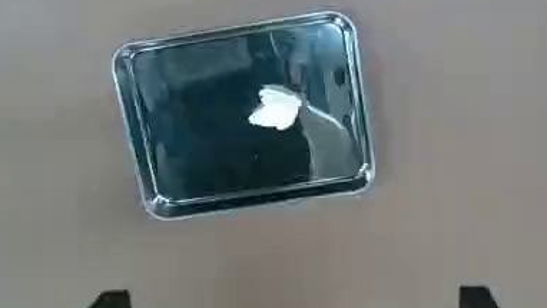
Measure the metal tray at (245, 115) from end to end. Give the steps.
True size ≈ 26.8 cm
Edge pixels: (128, 133), (364, 98)
Size in pixels = √((364 - 128)² + (133 - 98)²) = 239 px
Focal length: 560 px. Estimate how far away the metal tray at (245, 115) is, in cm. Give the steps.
Depth = focal length · true size / size in pixels = 560 · 26.8 / 239 = 62.8 cm
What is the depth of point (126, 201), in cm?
64.5
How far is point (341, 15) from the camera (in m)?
0.59
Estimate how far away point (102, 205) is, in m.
0.65
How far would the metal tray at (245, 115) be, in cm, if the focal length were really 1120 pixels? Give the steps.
Depth = focal length · true size / size in pixels = 1120 · 26.8 / 239 = 125.6 cm
